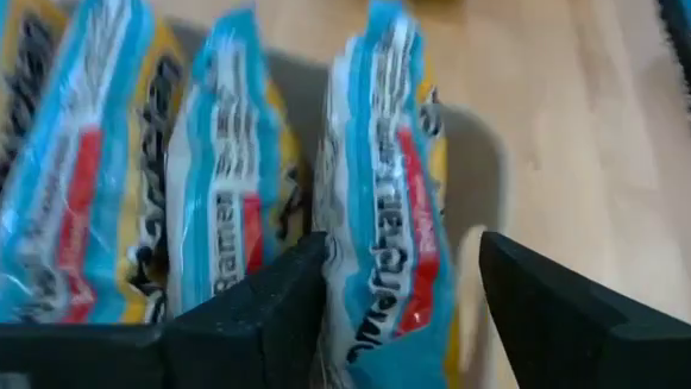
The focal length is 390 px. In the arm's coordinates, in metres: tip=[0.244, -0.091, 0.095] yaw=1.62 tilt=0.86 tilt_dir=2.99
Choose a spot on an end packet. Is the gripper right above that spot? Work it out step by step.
End packet: pixel (382, 164)
Going straight down, the gripper lands at: (402, 245)
Gap right in the picture ≈ -0.011 m
Gap up in the picture ≈ 0.014 m
Picture right, in the arm's axes = (cos(yaw), sin(yaw)) = (cos(1.62), sin(1.62)) = (-0.049, 0.999)
Picture up, in the arm's axes = (-sin(yaw), cos(yaw)) = (-0.999, -0.049)
Move = gap right × picture right + gap up × picture up = -0.011 × (-0.049, 0.999) + 0.014 × (-0.999, -0.049) = (-0.013, -0.012) m
Goal = tip + move = (0.244, -0.091) + (-0.013, -0.012) = (0.231, -0.103) m
Distance to move = √((-0.013)² + (-0.012)²) = 0.018 m
Lined up (within 0.02 m)? 0.018 < 0.02, so yes
